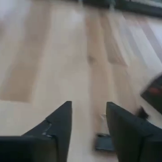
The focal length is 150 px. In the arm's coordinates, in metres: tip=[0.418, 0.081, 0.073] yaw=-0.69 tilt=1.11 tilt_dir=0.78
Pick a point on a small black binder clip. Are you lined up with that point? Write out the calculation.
Small black binder clip: at (104, 142)
Going straight down, the gripper lands at: (69, 146)
Error right in the picture ≈ 0.042 m
Error up in the picture ≈ 0.006 m
Picture right, in the arm's axes = (cos(yaw), sin(yaw)) = (cos(-0.69), sin(-0.69)) = (0.771, -0.637)
Picture up, in the arm's axes = (-sin(yaw), cos(yaw)) = (0.637, 0.771)
Move = error right × picture right + error up × picture up = 0.042 × (0.771, -0.637) + 0.006 × (0.637, 0.771) = (0.036, -0.022) m
New position = tip + move = (0.418, 0.081) + (0.036, -0.022) = (0.454, 0.059) m
Length of the move = √(0.036² + (-0.022)²) = 0.042 m
Lined up (within 0.02 m)? 0.042 ≥ 0.02, so no
